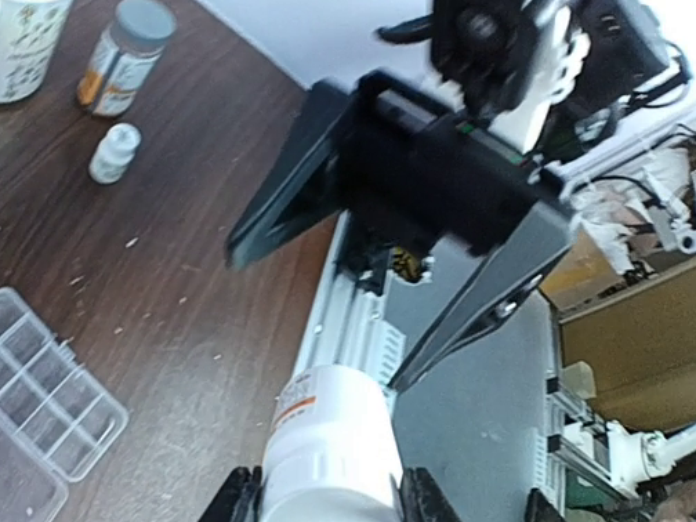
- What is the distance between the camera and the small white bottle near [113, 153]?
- 32.6 cm.
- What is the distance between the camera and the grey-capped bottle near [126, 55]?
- 31.6 cm.
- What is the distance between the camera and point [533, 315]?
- 84.1 cm.
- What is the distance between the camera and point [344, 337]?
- 47.7 cm.
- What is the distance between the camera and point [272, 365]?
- 40.4 cm.
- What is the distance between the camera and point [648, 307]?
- 240.3 cm.
